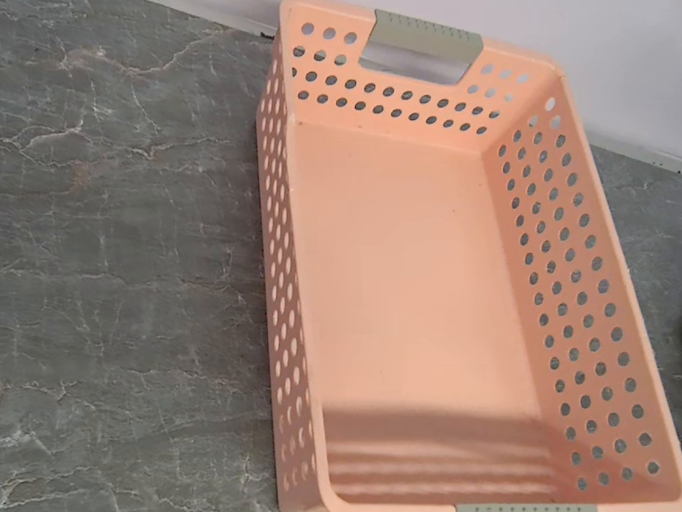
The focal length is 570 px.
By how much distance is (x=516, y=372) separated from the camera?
41.4 centimetres

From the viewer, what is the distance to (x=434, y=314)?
0.408 metres

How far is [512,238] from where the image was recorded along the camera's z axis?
0.457m

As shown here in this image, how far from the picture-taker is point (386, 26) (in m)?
0.399

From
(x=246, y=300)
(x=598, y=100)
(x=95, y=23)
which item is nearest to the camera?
(x=246, y=300)

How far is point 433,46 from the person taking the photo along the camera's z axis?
418 millimetres

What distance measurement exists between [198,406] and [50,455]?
8.4 centimetres

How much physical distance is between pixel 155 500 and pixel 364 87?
29.5 centimetres

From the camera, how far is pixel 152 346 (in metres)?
0.318

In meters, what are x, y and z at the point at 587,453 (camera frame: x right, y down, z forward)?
(0.149, 0.116, 0.373)

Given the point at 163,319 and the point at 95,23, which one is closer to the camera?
the point at 163,319

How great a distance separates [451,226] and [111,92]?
257 mm

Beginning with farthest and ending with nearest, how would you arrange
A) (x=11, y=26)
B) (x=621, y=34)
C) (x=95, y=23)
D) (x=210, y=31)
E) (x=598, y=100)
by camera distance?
(x=598, y=100)
(x=621, y=34)
(x=210, y=31)
(x=95, y=23)
(x=11, y=26)

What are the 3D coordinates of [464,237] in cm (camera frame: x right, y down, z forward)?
(8.6, -0.9, 45.3)

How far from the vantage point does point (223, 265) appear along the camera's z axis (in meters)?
0.362

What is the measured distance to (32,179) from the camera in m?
0.336

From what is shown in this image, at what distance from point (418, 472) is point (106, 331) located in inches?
7.97

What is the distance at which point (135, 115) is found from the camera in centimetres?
38.9

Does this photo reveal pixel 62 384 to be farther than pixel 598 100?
No

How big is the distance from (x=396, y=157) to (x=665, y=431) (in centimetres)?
24.2

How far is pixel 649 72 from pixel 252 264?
1.302 ft

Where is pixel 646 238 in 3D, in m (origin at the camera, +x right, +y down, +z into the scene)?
(0.254, -0.008, 0.551)

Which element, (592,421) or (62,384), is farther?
(592,421)
